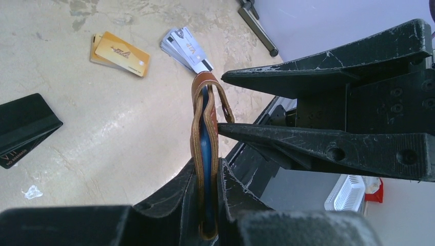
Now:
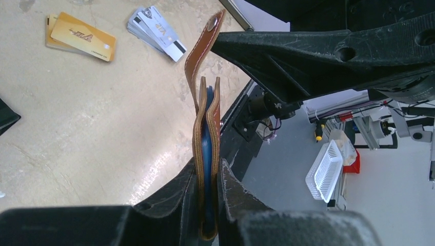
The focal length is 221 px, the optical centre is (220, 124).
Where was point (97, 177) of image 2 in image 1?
[122, 185]
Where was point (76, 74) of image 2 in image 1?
[112, 87]
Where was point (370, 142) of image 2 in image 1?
hidden
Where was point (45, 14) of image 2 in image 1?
[92, 33]
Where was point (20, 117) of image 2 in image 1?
[62, 123]
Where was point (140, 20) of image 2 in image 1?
[172, 40]
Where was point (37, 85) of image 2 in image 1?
[79, 96]
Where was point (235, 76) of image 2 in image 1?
[257, 95]
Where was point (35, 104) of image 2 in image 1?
[75, 113]
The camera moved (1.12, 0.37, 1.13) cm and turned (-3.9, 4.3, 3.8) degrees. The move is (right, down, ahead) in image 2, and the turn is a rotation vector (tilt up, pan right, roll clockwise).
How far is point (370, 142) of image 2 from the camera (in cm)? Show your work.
Same point in image 1: hidden, so can't triangulate
Depth ≈ 132.3 cm
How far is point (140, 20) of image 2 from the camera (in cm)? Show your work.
Same point in image 1: (172, 40)
Lens distortion: small
With the camera's turn undone = (172, 40) rotated by (3.9, -4.3, -3.8) degrees = (146, 24)
Shift in x = 146 − 140 = 6 px, too small to triangulate
Depth ≈ 44.7 cm
